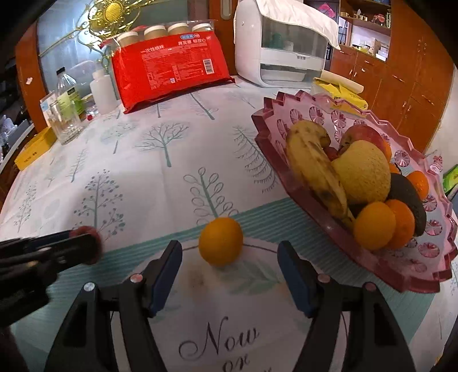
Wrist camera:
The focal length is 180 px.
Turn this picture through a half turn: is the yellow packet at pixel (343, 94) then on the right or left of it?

left

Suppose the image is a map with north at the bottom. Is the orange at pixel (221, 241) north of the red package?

yes

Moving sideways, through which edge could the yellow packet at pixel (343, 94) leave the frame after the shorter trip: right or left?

right

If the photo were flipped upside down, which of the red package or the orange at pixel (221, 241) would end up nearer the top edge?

the orange

